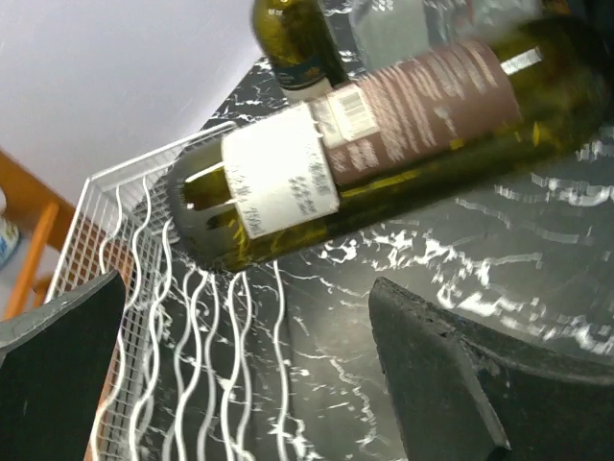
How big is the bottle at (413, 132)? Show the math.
Physical size ~ 20.7 cm
Endpoints: (174, 219), (610, 62)
Apparent size = sqrt((610 - 174)**2 + (219 - 62)**2) = 463 px
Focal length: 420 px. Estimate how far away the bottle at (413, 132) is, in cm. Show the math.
Depth = focal length * physical size / apparent size = 420 * 20.7 / 463 = 18.8 cm
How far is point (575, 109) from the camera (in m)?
0.176
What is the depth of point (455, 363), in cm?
8.7
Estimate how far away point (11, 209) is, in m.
0.492
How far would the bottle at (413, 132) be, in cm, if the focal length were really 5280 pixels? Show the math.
Depth = focal length * physical size / apparent size = 5280 * 20.7 / 463 = 236.1 cm
